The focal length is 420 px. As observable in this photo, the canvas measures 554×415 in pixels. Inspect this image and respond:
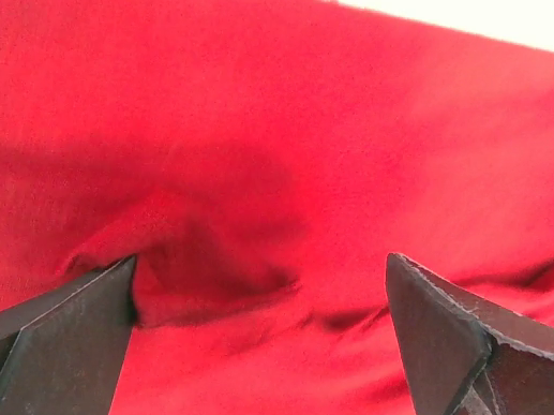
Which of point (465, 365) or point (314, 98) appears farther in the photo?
point (314, 98)

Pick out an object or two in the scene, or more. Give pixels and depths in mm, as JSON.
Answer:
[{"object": "cloth", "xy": [279, 167], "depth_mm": 173}]

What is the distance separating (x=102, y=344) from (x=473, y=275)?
0.672 feet

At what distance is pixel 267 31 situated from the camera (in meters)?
0.154

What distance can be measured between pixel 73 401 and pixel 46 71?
0.099 metres

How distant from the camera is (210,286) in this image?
6.96 inches

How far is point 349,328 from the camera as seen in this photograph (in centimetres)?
21.5

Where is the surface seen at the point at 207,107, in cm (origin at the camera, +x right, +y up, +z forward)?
(-2.6, 3.7, 15.5)

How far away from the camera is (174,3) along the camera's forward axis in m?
0.140

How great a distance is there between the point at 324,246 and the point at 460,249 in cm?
8.7

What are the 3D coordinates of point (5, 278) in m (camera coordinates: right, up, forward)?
(-0.096, -0.025, 0.149)

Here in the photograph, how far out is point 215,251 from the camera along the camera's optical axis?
17.2cm

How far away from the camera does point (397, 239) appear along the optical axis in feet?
0.693

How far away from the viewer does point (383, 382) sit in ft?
0.790

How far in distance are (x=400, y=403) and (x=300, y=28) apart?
22.0cm

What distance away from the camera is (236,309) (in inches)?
7.12

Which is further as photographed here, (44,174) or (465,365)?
(44,174)

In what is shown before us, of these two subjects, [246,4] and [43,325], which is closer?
[43,325]
